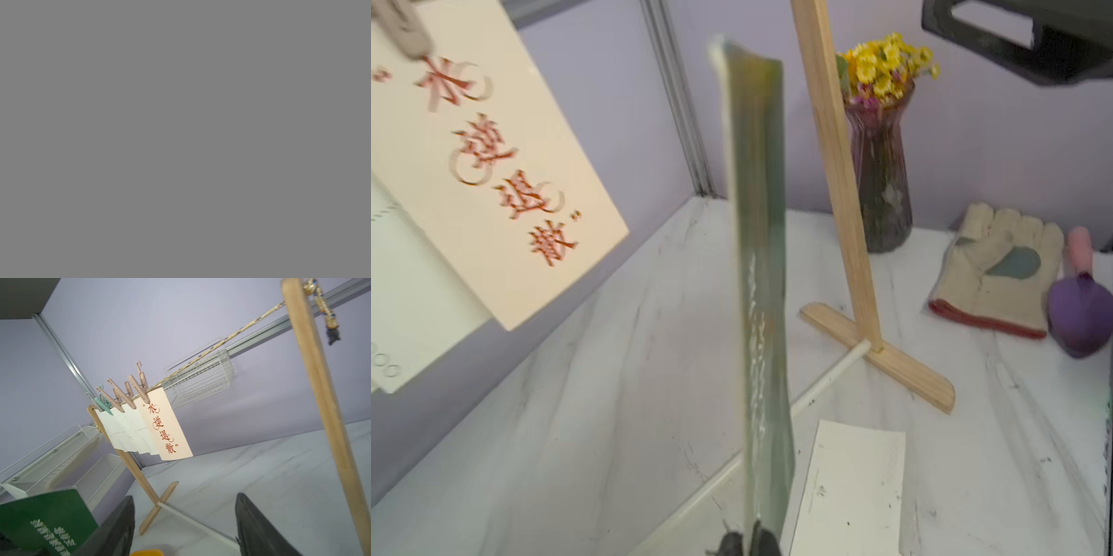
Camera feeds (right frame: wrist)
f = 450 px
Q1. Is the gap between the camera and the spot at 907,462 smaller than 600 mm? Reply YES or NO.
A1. YES

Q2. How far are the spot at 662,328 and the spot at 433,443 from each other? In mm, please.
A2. Best guess: 336 mm.

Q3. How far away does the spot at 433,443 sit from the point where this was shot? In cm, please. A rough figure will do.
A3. Maybe 62 cm.

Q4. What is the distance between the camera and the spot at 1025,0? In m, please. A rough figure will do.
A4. The camera is 0.17 m from the spot at 1025,0.

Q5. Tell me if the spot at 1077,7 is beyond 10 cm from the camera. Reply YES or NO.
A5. YES

